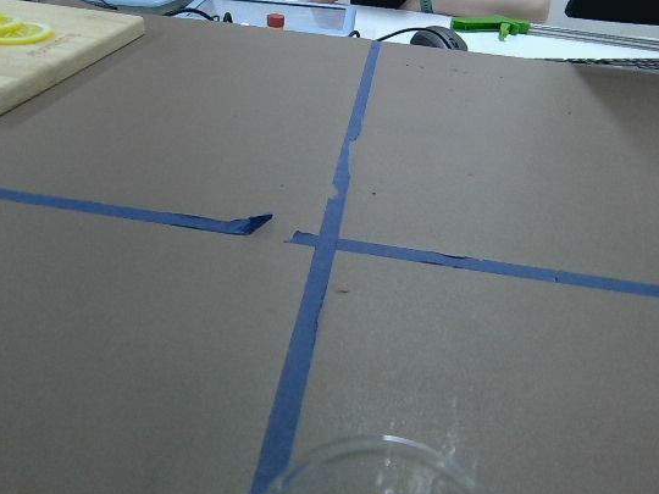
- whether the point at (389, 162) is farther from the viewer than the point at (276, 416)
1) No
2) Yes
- 2
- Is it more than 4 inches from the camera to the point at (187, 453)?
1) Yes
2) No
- 1
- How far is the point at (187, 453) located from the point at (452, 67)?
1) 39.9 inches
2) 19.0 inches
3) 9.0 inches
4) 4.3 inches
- 2
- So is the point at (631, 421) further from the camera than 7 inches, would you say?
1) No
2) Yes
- 2
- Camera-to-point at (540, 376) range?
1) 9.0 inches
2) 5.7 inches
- 1
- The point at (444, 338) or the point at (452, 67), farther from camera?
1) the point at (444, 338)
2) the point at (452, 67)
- 2
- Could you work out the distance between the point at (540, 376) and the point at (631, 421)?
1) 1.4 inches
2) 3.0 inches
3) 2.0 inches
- 1
